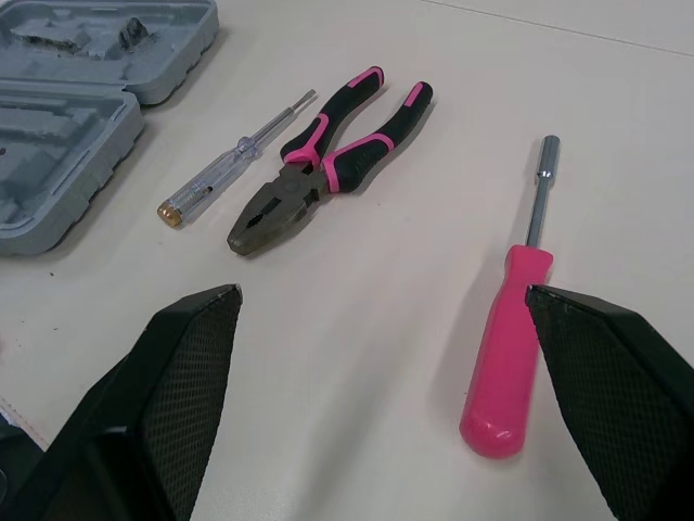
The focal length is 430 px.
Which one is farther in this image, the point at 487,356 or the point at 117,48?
the point at 117,48

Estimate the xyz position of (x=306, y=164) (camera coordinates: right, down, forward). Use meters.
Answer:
(-0.020, -0.054, 0.231)

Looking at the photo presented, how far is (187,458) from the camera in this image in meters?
0.07

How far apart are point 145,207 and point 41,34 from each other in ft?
0.69

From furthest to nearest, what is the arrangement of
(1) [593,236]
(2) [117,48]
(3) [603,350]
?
(2) [117,48], (1) [593,236], (3) [603,350]

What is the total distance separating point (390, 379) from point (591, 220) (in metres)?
0.13

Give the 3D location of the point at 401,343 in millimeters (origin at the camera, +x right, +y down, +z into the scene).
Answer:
(25, 34, 179)

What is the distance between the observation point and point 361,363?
0.574 feet

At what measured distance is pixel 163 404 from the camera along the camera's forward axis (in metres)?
0.06

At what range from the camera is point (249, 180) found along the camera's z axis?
24.3 cm

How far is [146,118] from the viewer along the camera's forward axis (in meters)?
0.29

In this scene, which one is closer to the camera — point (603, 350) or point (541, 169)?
point (603, 350)

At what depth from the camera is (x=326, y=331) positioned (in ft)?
0.60

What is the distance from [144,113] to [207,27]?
0.09 metres

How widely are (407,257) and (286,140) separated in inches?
4.50

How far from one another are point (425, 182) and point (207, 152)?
0.441 feet

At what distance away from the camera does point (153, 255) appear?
0.22 metres

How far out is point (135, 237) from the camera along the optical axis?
0.23 meters

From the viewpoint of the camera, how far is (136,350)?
66 mm

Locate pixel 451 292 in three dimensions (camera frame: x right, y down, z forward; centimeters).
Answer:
(5.0, 1.3, 19.1)

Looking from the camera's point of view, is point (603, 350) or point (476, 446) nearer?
point (603, 350)

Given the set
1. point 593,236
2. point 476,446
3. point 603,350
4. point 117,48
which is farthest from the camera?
point 117,48

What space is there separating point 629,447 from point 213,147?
25.5cm
